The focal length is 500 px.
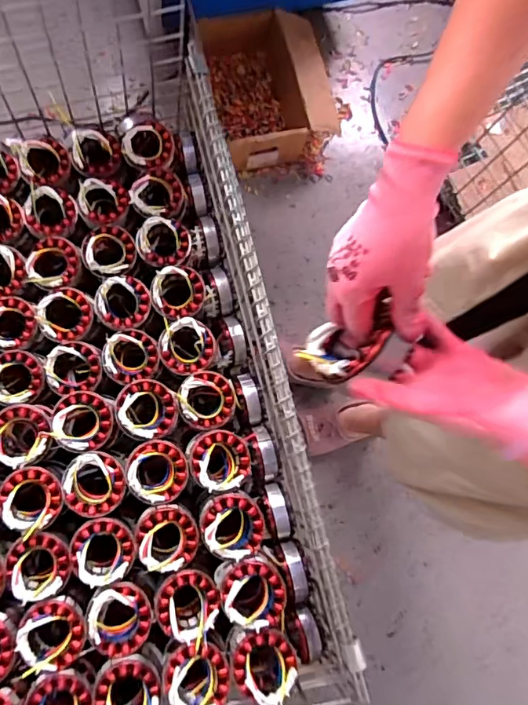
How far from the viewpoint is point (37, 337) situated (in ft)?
2.434

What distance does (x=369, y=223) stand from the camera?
382 mm

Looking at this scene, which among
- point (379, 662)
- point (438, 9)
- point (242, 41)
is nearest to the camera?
point (379, 662)

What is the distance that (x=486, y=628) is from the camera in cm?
118.3

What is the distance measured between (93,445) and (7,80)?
0.566 meters

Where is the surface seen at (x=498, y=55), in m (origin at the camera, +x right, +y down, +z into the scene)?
(0.147, -0.192, 0.349)

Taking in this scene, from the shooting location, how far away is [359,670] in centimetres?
65.6

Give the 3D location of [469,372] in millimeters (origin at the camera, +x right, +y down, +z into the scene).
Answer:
(154, 15, 420)

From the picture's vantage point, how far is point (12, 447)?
68.8cm

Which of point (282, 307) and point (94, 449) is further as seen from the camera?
point (282, 307)

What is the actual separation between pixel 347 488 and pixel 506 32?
3.208 feet

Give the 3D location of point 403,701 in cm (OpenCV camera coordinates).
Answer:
(27.7, 72.7, 111.1)

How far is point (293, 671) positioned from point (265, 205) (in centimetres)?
98.8

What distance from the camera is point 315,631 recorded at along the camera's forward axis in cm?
75.0

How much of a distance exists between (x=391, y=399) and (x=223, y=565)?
423mm

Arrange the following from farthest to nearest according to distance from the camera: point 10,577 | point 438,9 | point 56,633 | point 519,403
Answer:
point 438,9 → point 56,633 → point 10,577 → point 519,403

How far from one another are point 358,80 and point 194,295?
94.3 centimetres

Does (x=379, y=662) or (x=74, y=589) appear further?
(x=379, y=662)

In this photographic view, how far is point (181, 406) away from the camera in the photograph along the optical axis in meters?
0.737

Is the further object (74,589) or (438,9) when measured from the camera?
(438,9)

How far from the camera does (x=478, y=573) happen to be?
120.3 cm

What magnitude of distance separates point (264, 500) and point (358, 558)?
49.0cm

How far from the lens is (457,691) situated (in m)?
1.145
